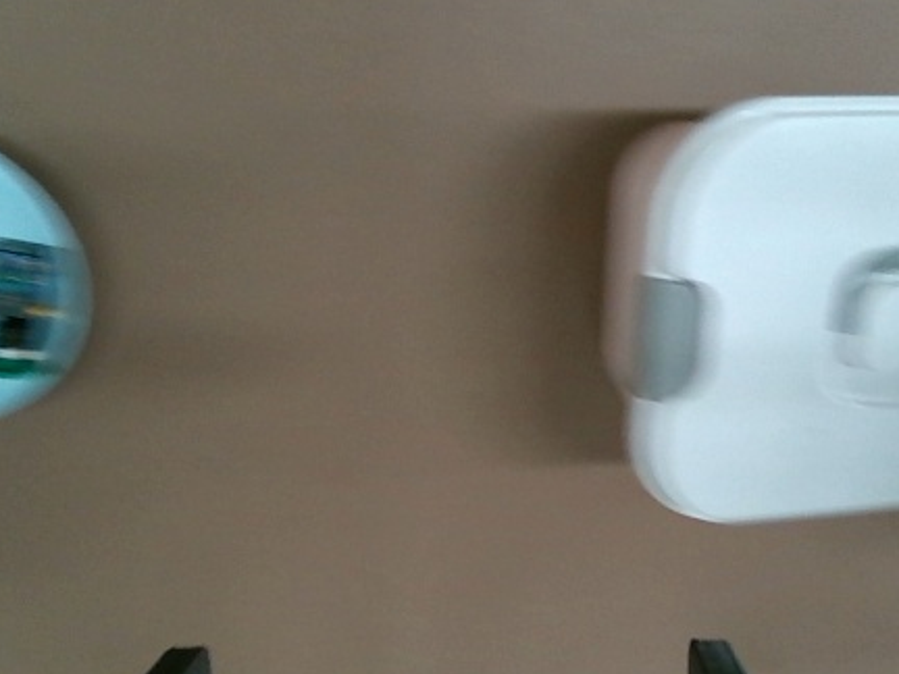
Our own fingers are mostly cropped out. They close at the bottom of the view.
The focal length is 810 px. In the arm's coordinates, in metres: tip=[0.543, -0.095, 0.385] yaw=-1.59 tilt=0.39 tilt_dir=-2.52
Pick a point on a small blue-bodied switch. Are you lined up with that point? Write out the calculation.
Small blue-bodied switch: pixel (13, 300)
Going straight down, the gripper lands at: (340, 223)
Offset right in the picture ≈ -0.191 m
Offset up in the picture ≈ -0.024 m
Picture right, in the arm's axes = (cos(yaw), sin(yaw)) = (cos(-1.59), sin(-1.59)) = (-0.019, -1.000)
Picture up, in the arm's axes = (-sin(yaw), cos(yaw)) = (1.000, -0.019)
Move = offset right × picture right + offset up × picture up = -0.191 × (-0.019, -1.000) + (-0.024) × (1.000, -0.019) = (-0.020, 0.191) m
Goal = tip + move = (0.543, -0.095) + (-0.020, 0.191) = (0.523, 0.096) m
Distance to move = √((-0.020)² + 0.191²) = 0.192 m
Lined up (within 0.02 m)? 0.192 ≥ 0.02, so no
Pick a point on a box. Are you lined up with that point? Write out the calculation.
Box: pixel (883, 331)
Going straight down, the gripper lands at: (340, 223)
Offset right in the picture ≈ 0.279 m
Offset up in the picture ≈ -0.044 m
Picture right, in the arm's axes = (cos(yaw), sin(yaw)) = (cos(-1.59), sin(-1.59)) = (-0.019, -1.000)
Picture up, in the arm's axes = (-sin(yaw), cos(yaw)) = (1.000, -0.019)
Move = offset right × picture right + offset up × picture up = 0.279 × (-0.019, -1.000) + (-0.044) × (1.000, -0.019) = (-0.049, -0.278) m
Goal = tip + move = (0.543, -0.095) + (-0.049, -0.278) = (0.494, -0.373) m
Distance to move = √((-0.049)² + (-0.278)²) = 0.282 m
Lined up (within 0.02 m)? 0.282 ≥ 0.02, so no
